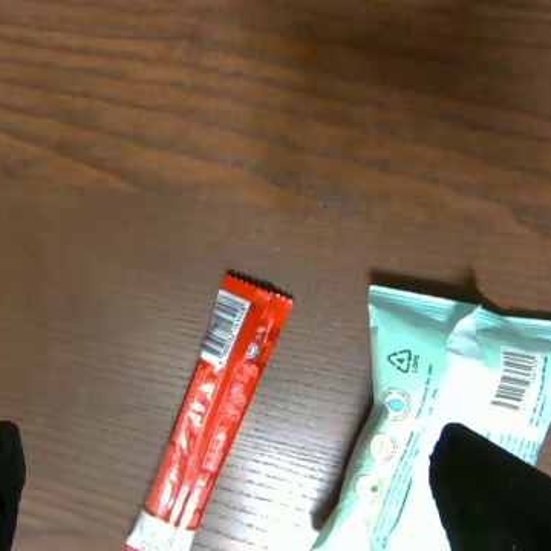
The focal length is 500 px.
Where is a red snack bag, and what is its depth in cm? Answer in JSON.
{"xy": [251, 311], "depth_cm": 22.5}
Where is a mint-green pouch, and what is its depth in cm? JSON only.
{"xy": [472, 366], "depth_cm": 19.3}
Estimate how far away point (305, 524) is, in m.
0.24
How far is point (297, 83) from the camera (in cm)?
21.8
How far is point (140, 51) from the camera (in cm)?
23.0
